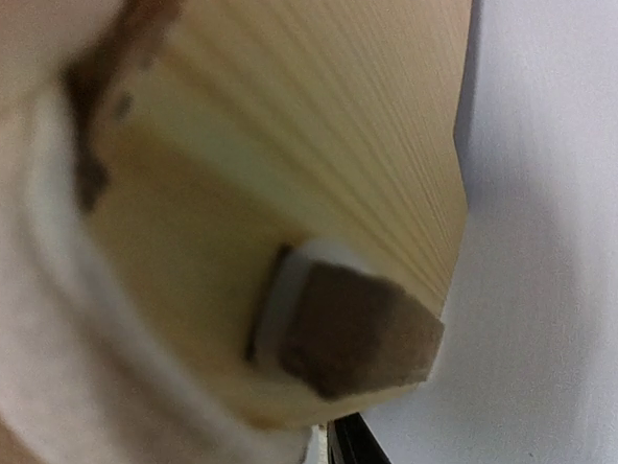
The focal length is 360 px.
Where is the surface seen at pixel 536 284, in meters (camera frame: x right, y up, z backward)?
(0.072, -0.016, -0.097)

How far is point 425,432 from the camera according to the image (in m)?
0.10

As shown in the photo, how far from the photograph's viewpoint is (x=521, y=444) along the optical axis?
0.269 feet

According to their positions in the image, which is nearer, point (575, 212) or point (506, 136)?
point (575, 212)

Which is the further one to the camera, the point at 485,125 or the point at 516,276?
the point at 485,125

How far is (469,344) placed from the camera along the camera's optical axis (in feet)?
0.33

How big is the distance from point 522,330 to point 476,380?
2.1cm

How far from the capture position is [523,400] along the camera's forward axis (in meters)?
0.09

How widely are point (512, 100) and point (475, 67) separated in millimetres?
24

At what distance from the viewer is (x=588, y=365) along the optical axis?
8.0cm

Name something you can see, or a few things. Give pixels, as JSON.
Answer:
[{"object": "felt-padded leg", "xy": [354, 341]}]

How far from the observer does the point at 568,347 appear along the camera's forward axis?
8.5cm

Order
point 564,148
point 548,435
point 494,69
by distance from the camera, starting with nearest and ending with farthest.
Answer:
point 548,435 → point 564,148 → point 494,69

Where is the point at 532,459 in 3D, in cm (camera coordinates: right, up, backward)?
(6.8, -6.8, -7.8)

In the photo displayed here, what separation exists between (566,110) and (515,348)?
8.9 cm

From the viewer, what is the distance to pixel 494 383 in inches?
3.68

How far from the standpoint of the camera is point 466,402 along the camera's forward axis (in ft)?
0.31

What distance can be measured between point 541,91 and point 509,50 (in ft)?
0.09
